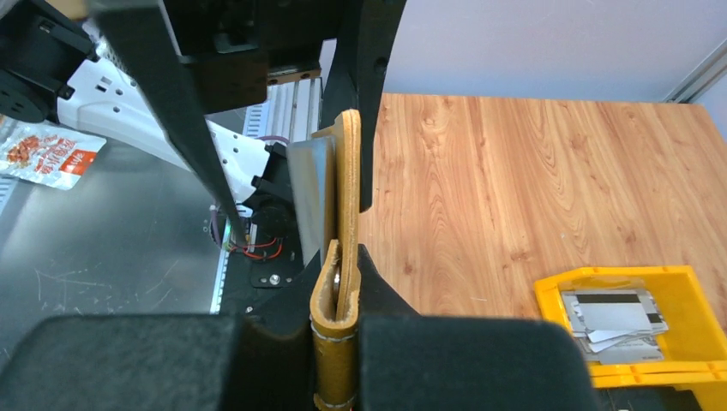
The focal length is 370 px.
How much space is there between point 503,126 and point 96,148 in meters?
0.695

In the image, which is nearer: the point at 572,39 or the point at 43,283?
the point at 43,283

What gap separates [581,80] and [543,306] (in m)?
0.468

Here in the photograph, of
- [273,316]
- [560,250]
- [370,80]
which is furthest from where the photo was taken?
[560,250]

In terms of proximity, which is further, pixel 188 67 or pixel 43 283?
pixel 43 283

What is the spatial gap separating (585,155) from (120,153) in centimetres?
78.7

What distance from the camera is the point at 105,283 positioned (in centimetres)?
49.8

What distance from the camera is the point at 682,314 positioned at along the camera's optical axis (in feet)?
1.504

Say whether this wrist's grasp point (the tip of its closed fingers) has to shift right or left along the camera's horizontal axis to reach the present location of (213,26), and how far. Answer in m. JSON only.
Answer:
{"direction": "left", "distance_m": 0.052}

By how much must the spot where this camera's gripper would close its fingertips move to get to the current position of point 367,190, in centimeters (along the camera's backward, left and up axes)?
(-6.1, -1.0, 2.7)

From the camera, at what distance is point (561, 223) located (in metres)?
0.568

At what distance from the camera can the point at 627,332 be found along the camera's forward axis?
468mm

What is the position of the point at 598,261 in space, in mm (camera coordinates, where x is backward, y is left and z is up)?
(-539, -352, -86)

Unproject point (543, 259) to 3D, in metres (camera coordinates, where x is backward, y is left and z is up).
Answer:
(-0.537, -0.268, -0.083)

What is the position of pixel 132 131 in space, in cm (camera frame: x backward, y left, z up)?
(-35.7, 22.2, 7.0)

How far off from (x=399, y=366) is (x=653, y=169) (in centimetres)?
77.9

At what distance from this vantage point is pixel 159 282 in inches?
19.74

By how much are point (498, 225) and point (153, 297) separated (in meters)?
0.503

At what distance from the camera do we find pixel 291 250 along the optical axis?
526 mm

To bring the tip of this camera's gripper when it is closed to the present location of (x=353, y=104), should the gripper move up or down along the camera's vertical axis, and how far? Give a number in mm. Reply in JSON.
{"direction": "up", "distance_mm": 68}

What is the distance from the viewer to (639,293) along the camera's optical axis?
0.498 m

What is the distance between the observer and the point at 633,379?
1.278ft

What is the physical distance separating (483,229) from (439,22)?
1.127 ft

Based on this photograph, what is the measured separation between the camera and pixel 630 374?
0.392m

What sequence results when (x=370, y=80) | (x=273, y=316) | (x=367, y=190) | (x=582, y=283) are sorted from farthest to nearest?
(x=582, y=283), (x=367, y=190), (x=370, y=80), (x=273, y=316)

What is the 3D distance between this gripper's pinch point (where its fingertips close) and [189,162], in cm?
7.9

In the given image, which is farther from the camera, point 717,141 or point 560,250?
point 717,141
